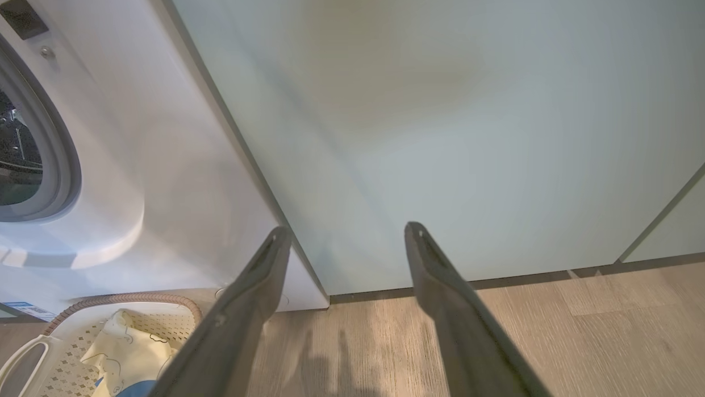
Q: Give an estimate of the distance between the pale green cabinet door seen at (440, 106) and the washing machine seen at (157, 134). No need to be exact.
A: 22 centimeters
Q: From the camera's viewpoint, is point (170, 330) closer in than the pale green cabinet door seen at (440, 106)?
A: no
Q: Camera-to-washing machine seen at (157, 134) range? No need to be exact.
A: 21 centimeters
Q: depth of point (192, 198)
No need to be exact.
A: 26 centimeters
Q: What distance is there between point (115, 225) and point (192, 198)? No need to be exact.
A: 14 centimeters
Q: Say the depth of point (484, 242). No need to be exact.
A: 34 centimeters
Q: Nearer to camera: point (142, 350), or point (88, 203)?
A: point (88, 203)
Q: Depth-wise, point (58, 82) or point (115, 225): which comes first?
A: point (58, 82)
